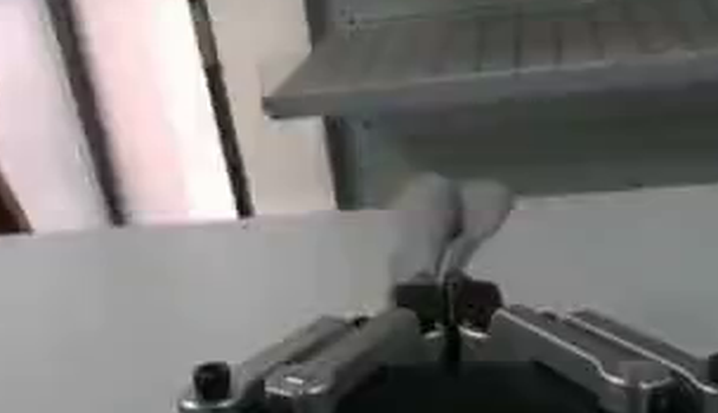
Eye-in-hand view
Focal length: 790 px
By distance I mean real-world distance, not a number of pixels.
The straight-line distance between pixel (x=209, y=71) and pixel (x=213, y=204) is 0.97m.
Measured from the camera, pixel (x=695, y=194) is 0.48m away.
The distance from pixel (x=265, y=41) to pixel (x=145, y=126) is 0.40m.
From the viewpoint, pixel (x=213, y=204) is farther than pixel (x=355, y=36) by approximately 0.60m.
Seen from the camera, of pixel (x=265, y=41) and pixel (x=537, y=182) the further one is pixel (x=265, y=41).
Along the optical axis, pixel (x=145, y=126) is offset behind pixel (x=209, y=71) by 0.90m.
